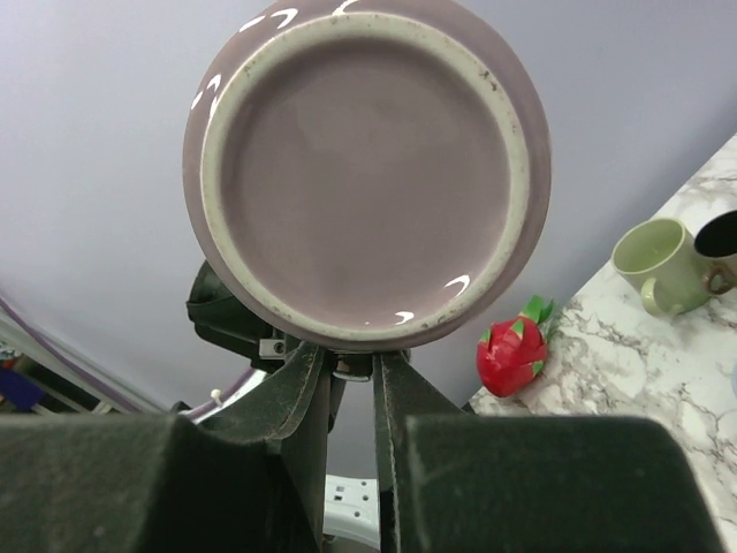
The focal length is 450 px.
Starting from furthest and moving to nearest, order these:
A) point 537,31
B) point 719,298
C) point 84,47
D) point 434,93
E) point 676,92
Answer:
point 676,92, point 537,31, point 84,47, point 719,298, point 434,93

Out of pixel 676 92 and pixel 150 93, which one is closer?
pixel 150 93

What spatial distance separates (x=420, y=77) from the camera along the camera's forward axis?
10.0 cm

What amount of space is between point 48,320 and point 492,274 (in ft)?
2.447

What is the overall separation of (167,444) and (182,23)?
67.0 cm

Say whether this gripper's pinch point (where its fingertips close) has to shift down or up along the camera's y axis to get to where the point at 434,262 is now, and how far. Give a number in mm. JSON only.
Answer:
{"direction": "up", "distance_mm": 24}

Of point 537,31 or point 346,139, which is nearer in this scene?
point 346,139

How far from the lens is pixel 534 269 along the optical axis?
0.733 meters

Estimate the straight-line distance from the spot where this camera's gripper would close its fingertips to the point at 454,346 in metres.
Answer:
0.630

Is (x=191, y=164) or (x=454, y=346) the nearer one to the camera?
(x=191, y=164)

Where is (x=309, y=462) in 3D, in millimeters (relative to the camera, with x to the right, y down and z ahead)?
(-12, 36, 87)

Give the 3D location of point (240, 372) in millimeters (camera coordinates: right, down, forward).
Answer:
(-207, 147, 711)

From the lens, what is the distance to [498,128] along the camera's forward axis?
4.00 inches

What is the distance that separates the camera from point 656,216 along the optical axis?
685mm

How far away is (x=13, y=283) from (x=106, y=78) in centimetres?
31.8

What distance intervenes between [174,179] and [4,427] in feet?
2.139

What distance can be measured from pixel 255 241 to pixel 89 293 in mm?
667

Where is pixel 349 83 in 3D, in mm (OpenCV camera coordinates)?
(-5, -43, 100)

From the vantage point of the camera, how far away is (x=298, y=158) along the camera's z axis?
0.102 m

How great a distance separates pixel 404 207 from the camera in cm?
10.5

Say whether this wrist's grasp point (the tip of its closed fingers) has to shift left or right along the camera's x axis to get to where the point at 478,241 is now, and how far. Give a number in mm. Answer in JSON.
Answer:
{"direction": "right", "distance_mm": 31}

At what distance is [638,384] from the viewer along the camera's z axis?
0.526m

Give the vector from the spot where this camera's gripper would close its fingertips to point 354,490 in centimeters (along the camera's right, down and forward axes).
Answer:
(-1.3, 20.8, 33.6)

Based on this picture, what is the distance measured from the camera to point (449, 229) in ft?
0.350

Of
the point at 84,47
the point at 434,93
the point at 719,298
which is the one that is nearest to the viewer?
the point at 434,93

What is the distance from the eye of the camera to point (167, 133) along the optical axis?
1.977 ft

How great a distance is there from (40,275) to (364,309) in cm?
70.3
